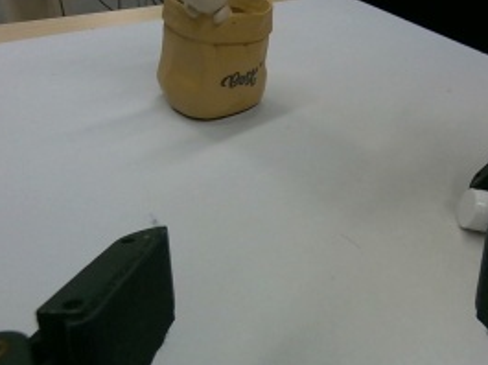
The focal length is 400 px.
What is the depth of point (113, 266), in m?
0.077
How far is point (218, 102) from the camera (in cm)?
29.4
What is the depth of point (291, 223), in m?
0.239
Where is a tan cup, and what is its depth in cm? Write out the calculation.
Position in the image: (212, 74)
Edge pixels: (161, 58), (264, 58)
Span in pixels = 264 - 161 = 103 px
Actual span: about 7.5 cm
Distance = focal length * actual span / span in pixels = 400 * 7.5 / 103 = 29.1 cm
